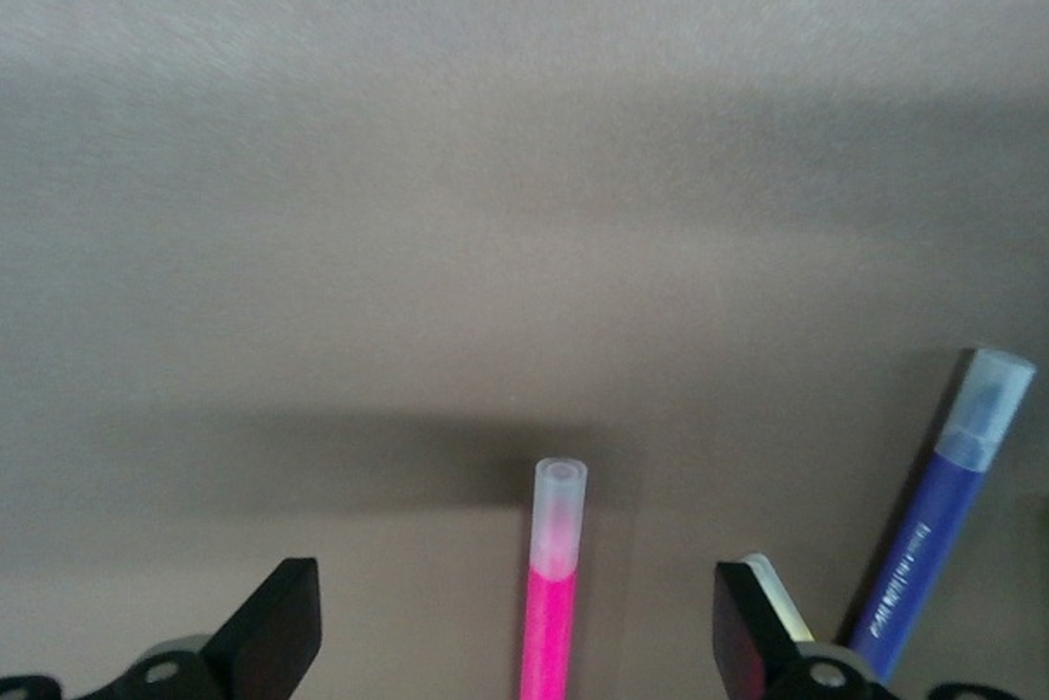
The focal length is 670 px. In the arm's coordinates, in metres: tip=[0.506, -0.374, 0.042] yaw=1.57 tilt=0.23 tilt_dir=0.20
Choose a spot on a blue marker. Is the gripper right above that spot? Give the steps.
Blue marker: pixel (997, 376)
Going straight down, the gripper lands at: (518, 499)
Error right in the picture ~ 0.145 m
Error up in the picture ~ 0.038 m
Picture right, in the arm's axes = (cos(yaw), sin(yaw)) = (cos(1.57), sin(1.57)) = (0.001, 1.000)
Picture up, in the arm's axes = (-sin(yaw), cos(yaw)) = (-1.000, 0.001)
Move = error right * picture right + error up * picture up = 0.145 * (0.001, 1.000) + 0.038 * (-1.000, 0.001) = (-0.038, 0.145) m
Target = tip + move = (0.506, -0.374) + (-0.038, 0.145) = (0.468, -0.229) m
Distance to move = sqrt((-0.038)**2 + 0.145**2) = 0.150 m
Lined up (within 0.02 m)? 0.150 >= 0.02, so no
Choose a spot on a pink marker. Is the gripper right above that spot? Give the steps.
Pink marker: pixel (559, 477)
Going straight down, the gripper lands at: (518, 499)
Error right in the picture ~ 0.013 m
Error up in the picture ~ 0.009 m
Picture right, in the arm's axes = (cos(yaw), sin(yaw)) = (cos(1.57), sin(1.57)) = (0.001, 1.000)
Picture up, in the arm's axes = (-sin(yaw), cos(yaw)) = (-1.000, 0.001)
Move = error right * picture right + error up * picture up = 0.013 * (0.001, 1.000) + 0.009 * (-1.000, 0.001) = (-0.009, 0.013) m
Target = tip + move = (0.506, -0.374) + (-0.009, 0.013) = (0.497, -0.361) m
Distance to move = sqrt((-0.009)**2 + 0.013**2) = 0.016 m
Lined up (within 0.02 m)? 0.016 < 0.02, so yes
